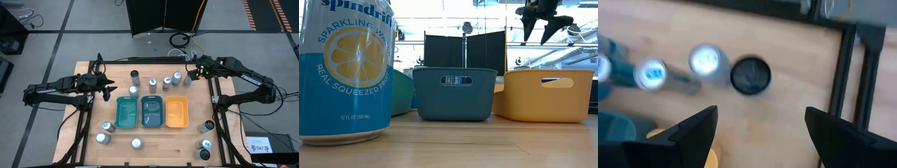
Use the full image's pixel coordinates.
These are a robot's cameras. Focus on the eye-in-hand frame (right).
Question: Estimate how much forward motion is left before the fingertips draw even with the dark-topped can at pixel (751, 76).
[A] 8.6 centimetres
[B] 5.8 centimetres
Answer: A

